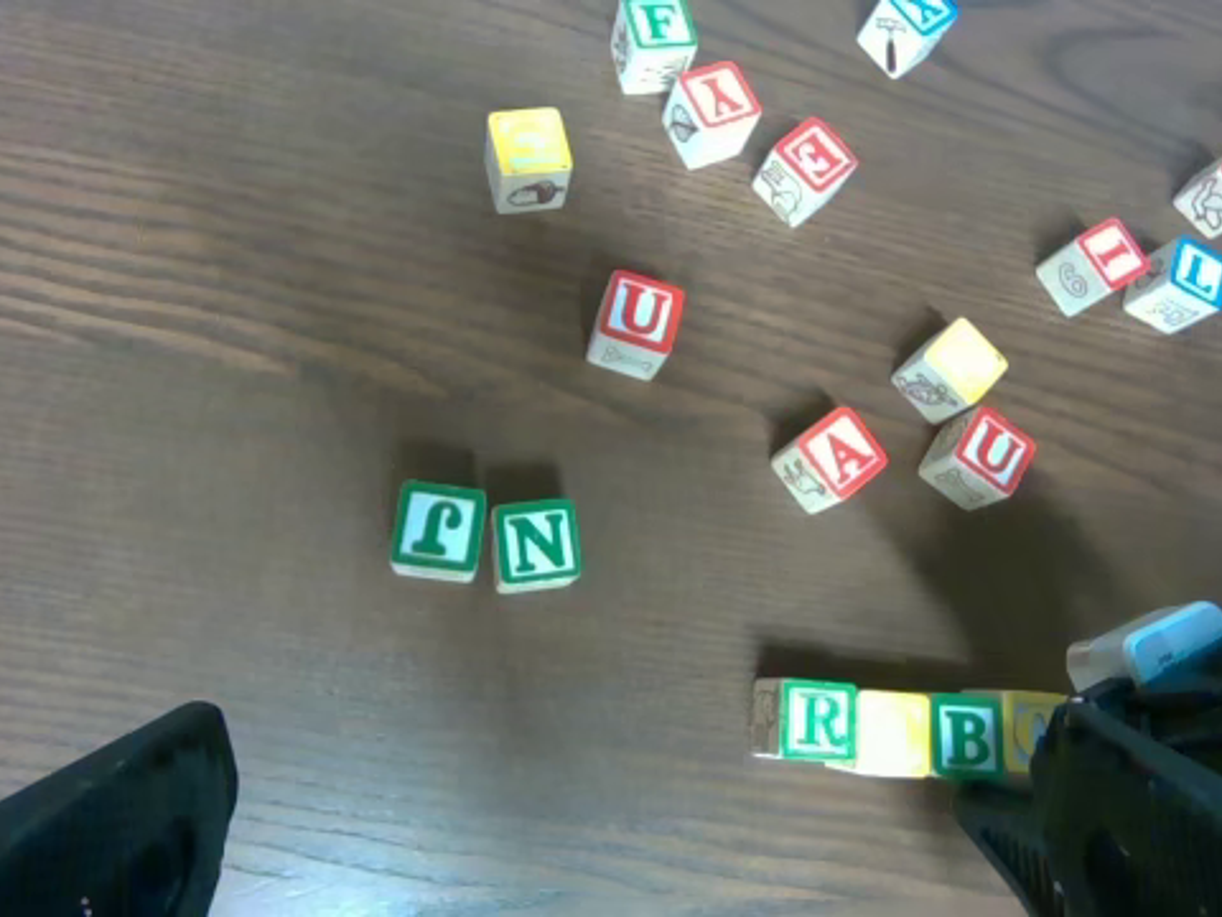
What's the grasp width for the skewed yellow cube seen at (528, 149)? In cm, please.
3.5 cm

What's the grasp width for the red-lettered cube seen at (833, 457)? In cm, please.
3.9 cm

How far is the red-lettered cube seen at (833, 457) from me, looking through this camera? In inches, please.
13.0 in

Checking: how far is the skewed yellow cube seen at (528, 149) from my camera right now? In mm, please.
339 mm

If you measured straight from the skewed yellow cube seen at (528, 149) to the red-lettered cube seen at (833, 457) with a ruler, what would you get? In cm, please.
17.7 cm

